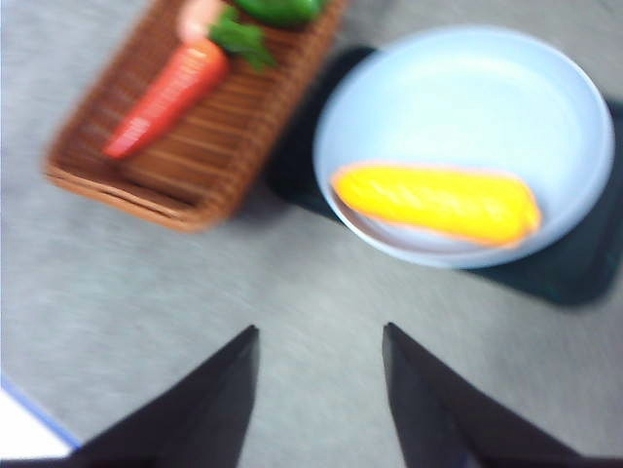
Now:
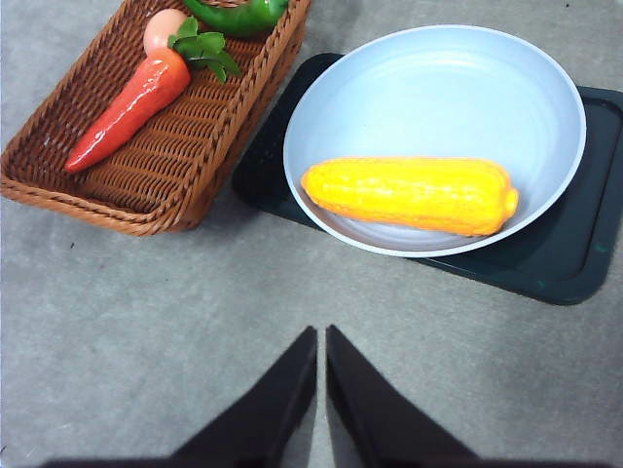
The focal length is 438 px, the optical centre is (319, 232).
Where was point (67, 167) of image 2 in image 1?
[110, 153]
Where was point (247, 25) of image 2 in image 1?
[285, 18]
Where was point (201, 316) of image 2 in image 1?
[236, 302]
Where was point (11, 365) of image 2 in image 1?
[62, 336]
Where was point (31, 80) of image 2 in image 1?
[66, 56]
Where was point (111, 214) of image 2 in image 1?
[157, 209]
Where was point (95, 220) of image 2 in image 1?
[142, 213]
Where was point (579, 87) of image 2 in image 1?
[610, 100]
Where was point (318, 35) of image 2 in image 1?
[352, 26]
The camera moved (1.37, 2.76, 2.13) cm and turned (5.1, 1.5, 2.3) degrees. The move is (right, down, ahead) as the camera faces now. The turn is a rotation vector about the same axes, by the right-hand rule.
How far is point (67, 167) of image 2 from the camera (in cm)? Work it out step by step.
Match in image 1: (110, 153)
Lens distortion: small
Without the rotation = (110, 153) rotated by (-5.1, -1.5, -2.3) degrees = (96, 201)
Shift in y = 201 - 167 = 34 px
Pixels from centre = 201 - 232 = -31 px
Depth = (focal length * move down - pixels from centre * move ahead) / shift = (438 * 2.76 - (-31) * 2.13) / 34 = (1208.88 - (-66.03)) / 34 = 1274.91 / 34 = 37.5 cm
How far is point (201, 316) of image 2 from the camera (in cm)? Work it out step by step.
Match in image 1: (236, 302)
Lens distortion: small
Without the rotation = (236, 302) rotated by (-5.1, -1.5, -2.3) degrees = (226, 347)
Shift in y = 347 - 316 = 31 px
Pixels from centre = 347 - 232 = 115 px
Depth = (focal length * move down - pixels from centre * move ahead) / shift = (438 * 2.76 - 115 * 2.13) / 31 = (1208.88 - 244.95) / 31 = 963.93 / 31 = 31.1 cm
